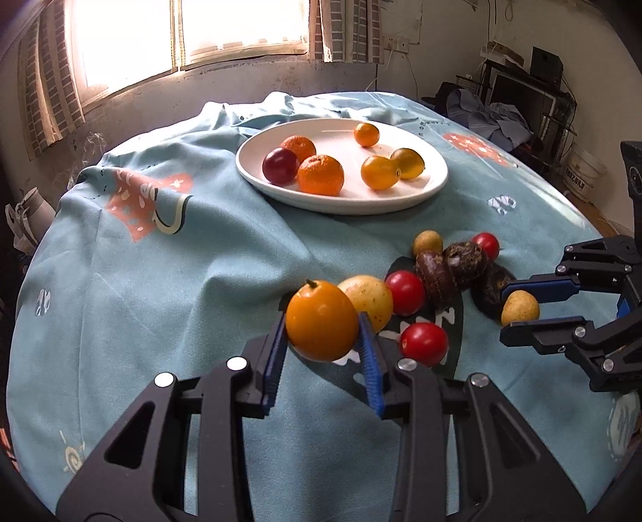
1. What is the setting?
It is a room with a bright window and a table covered by a printed blue cloth.
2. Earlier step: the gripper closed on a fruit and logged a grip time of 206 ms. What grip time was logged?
206 ms
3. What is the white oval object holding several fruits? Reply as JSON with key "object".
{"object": "plate"}
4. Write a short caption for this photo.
A robot gripper reaches toward small fruits on a table, with another gripper at the right.
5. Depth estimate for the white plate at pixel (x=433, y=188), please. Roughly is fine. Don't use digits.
two hundred eight millimetres
